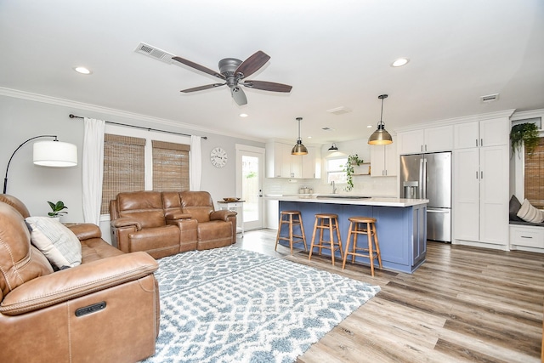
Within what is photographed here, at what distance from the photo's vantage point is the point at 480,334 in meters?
1.92

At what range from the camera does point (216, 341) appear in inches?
71.0

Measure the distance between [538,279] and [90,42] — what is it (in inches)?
214

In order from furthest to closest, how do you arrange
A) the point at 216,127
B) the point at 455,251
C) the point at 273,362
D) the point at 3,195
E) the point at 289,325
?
the point at 216,127 > the point at 455,251 > the point at 3,195 > the point at 289,325 > the point at 273,362

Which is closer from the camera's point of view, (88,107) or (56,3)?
(56,3)

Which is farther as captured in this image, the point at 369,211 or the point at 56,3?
the point at 369,211

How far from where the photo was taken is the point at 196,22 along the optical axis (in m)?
1.92

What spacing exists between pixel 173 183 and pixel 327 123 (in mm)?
3313

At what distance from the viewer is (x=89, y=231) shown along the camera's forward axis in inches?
127

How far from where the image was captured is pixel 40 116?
3566mm

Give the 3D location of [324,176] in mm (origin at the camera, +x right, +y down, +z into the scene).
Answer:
(1598, -156, 7629)

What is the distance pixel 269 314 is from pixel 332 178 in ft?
19.0

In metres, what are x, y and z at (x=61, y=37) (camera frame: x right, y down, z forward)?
(-1.80, -1.23, 2.13)

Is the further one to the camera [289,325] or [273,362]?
[289,325]

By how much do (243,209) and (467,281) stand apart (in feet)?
14.8

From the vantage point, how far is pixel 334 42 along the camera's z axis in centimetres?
220

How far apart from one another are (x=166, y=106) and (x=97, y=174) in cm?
153

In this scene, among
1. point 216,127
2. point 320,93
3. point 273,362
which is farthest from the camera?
point 216,127

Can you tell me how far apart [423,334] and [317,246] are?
202 cm

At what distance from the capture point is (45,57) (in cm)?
246

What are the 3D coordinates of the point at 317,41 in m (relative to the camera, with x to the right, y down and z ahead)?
(0.40, -1.22, 2.17)

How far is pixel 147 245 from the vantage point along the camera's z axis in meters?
3.75

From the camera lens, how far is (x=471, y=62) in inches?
100
